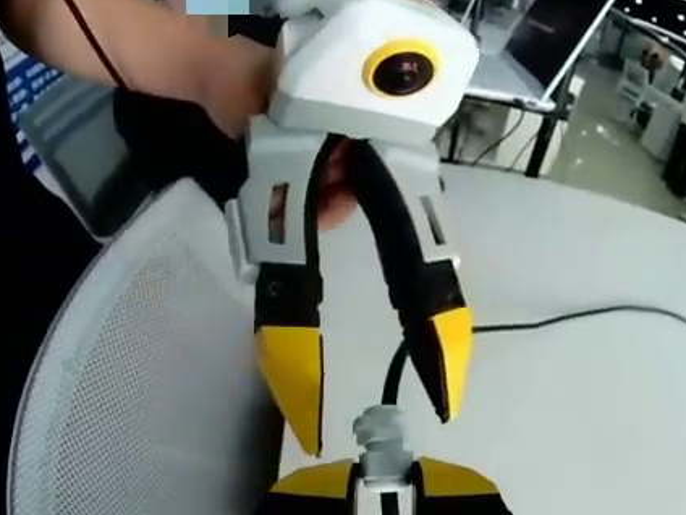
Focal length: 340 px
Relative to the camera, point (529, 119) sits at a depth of 1625mm.
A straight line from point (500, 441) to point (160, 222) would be 355mm long.
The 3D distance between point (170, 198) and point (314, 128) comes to 185mm.
